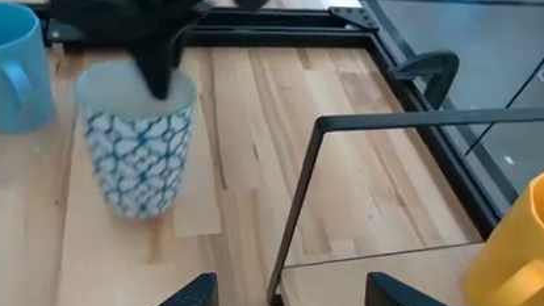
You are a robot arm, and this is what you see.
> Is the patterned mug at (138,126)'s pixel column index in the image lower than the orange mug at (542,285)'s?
Yes.
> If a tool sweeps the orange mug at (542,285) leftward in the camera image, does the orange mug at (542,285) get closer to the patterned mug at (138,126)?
Yes.
